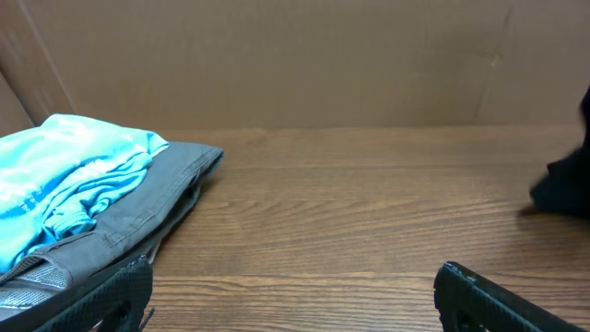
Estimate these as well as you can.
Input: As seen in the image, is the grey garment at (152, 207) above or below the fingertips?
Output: The grey garment at (152, 207) appears above the fingertips in the image.
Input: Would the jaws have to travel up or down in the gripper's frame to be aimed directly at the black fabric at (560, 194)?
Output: In the tool frame, pointing straight at the black fabric at (560, 194) requires the gripper to move down.
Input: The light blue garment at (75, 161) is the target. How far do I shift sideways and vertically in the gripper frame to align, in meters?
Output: The gripper should go 0.229 m to the left and 0.058 m down.
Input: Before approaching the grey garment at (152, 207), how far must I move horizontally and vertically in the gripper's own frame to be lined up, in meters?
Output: The sideways and vertical offset from the gripper's axis to the grey garment at (152, 207) is 0.145 m to the left and 0.097 m down.
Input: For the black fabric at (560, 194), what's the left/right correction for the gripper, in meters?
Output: Approximately 0.305 m to the right.
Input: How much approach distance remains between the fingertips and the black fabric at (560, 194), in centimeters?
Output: Approximately 22.4 cm.
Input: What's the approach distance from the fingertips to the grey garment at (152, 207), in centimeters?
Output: 18.1 cm along the approach axis.
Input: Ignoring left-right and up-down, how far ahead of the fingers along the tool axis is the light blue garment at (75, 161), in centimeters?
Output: It's 20.7 cm.
